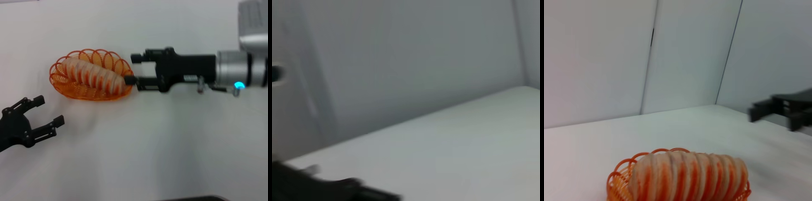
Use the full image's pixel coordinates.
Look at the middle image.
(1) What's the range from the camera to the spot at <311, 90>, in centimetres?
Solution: 100.1
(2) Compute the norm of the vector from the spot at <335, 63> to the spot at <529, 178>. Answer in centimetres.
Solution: 44.4
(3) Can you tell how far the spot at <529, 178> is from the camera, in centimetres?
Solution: 53.1
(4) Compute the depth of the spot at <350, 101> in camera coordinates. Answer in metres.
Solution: 0.848
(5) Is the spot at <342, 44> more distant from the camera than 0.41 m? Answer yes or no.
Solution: yes
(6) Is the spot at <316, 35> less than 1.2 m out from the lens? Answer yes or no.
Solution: yes
